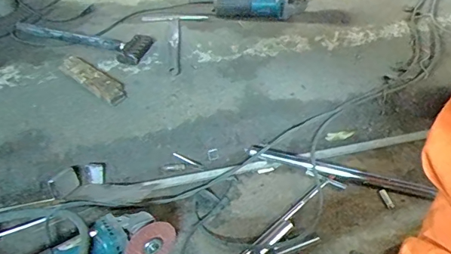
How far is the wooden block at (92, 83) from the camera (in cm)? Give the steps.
Opposite edges: (63, 60), (125, 98)
True size parallel to the image plane ≈ 15.4 cm
Size in the image = √((125 - 63)² + (98 - 60)²) = 73 px
Focal length ≈ 420 px
Depth = focal length · true size / size in the image = 420 · 15.4 / 73 = 88.6 cm
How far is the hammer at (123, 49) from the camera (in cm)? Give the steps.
Opposite edges: (16, 29), (153, 43)
True size parallel to the image plane ≈ 32.7 cm
Size in the image = √((153 - 16)² + (43 - 29)²) = 138 px
Depth = focal length · true size / size in the image = 420 · 32.7 / 138 = 99.5 cm
